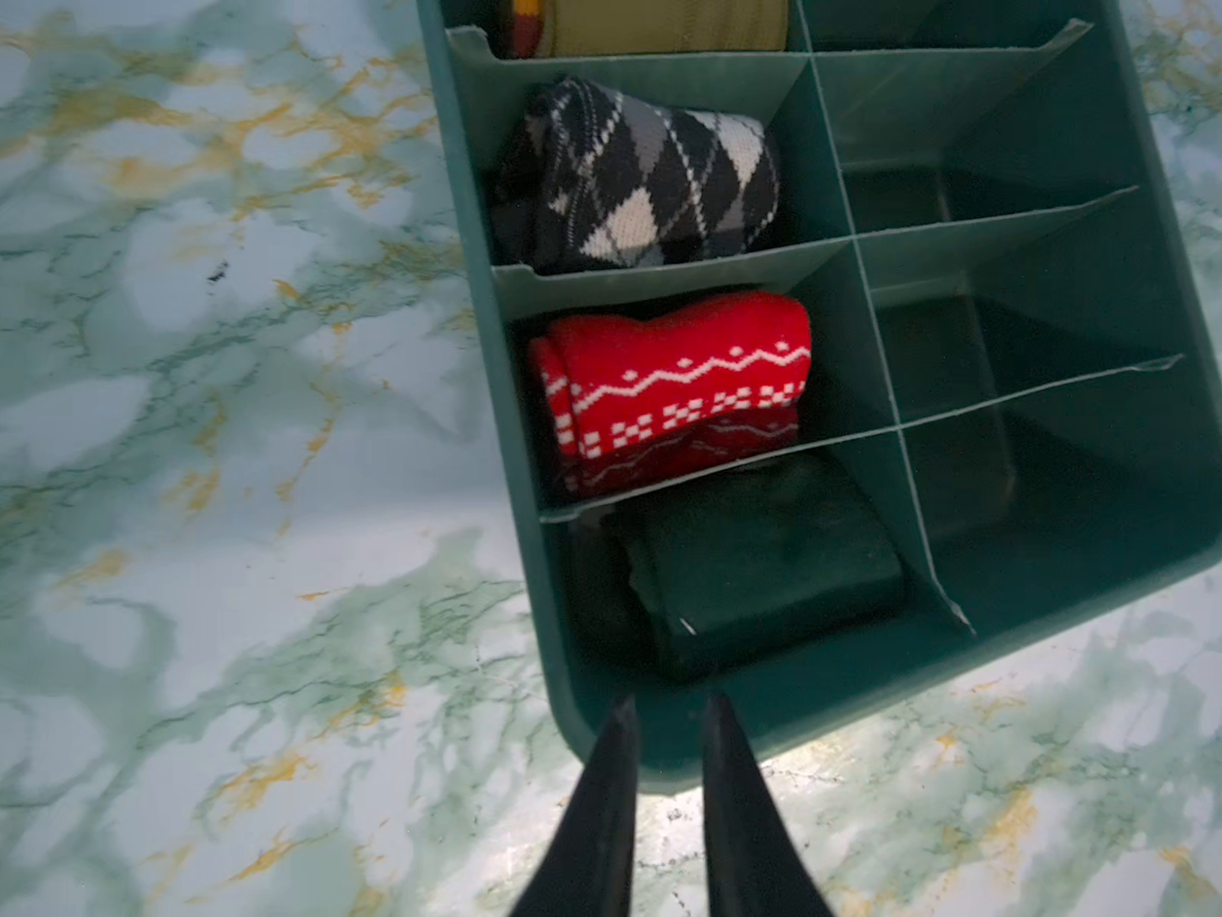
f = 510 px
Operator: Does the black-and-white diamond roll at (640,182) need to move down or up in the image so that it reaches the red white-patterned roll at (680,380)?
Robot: down
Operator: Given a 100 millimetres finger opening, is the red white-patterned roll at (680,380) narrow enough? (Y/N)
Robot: Y
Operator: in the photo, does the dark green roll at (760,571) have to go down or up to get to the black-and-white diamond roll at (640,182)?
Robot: up
